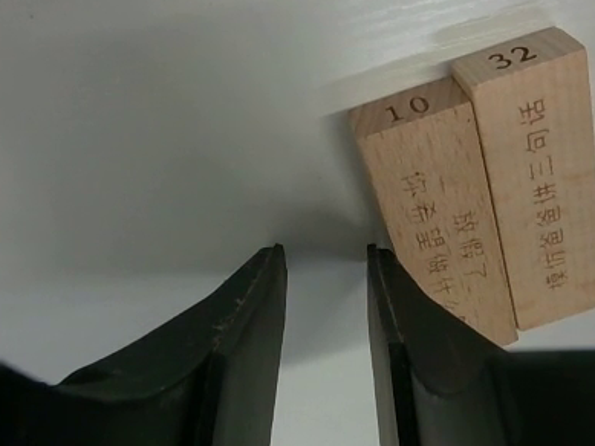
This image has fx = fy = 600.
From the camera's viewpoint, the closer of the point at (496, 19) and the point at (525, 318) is the point at (496, 19).
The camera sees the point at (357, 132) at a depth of 12.1cm.
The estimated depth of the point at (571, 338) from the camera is 17.7cm.
